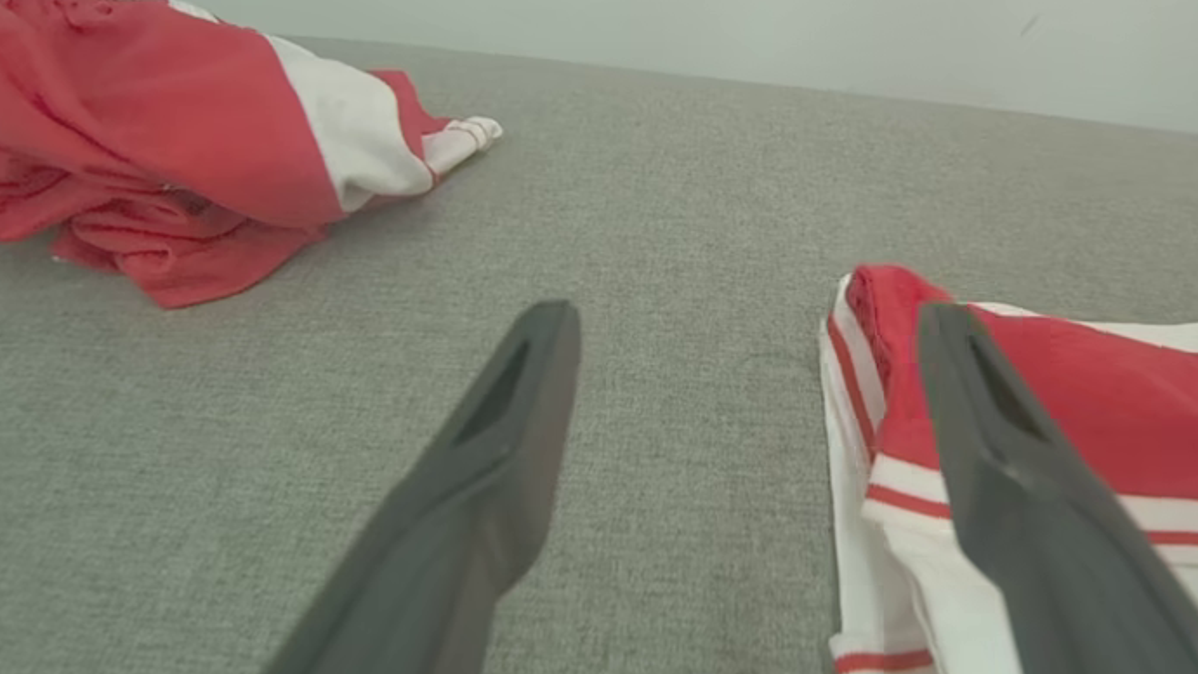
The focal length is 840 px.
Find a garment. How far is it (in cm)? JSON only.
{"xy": [103, 115], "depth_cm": 23.2}
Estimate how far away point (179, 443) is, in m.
0.208
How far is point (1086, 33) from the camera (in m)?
0.611
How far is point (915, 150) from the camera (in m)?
0.380
